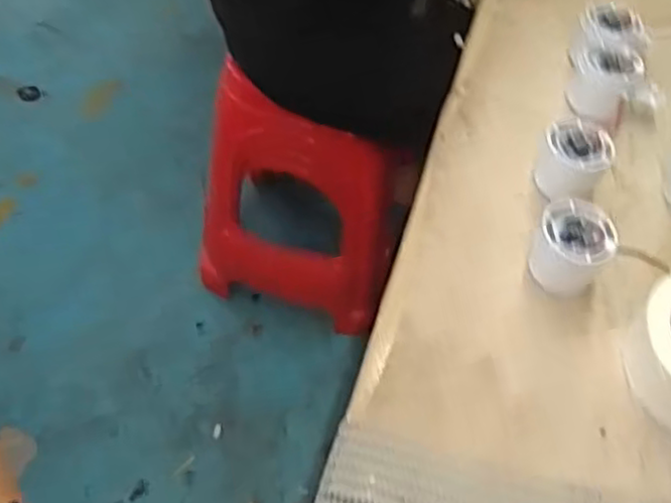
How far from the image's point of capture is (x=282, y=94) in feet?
3.224

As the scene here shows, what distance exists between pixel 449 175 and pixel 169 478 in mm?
792

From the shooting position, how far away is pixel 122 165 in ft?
5.214

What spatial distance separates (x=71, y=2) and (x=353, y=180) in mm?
1303

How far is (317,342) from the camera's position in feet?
4.308

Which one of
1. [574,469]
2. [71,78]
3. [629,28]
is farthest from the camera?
[71,78]

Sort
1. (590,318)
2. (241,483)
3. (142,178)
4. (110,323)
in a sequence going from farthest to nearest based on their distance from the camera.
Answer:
(142,178) > (110,323) > (241,483) > (590,318)

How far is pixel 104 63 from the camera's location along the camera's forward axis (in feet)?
5.921

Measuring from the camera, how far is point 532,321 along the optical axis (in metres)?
0.507

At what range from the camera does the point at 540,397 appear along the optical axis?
18.65 inches

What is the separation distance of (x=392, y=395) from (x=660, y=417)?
0.582ft

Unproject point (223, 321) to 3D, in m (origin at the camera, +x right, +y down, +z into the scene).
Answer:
(-0.203, 0.126, 1.363)

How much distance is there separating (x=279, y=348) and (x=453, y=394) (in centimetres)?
87.0

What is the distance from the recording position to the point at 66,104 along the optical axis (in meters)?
1.716

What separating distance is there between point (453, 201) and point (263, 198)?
0.846 meters

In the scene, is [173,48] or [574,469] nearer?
[574,469]

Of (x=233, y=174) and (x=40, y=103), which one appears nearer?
(x=233, y=174)

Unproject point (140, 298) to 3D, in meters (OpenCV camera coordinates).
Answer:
(-0.359, 0.086, 1.392)

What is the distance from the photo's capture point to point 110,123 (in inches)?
65.82

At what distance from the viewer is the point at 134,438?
121.8 cm

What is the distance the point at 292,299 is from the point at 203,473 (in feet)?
0.999

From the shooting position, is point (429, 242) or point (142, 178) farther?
point (142, 178)

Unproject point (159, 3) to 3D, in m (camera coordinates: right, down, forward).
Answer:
(-0.468, -0.665, 1.948)
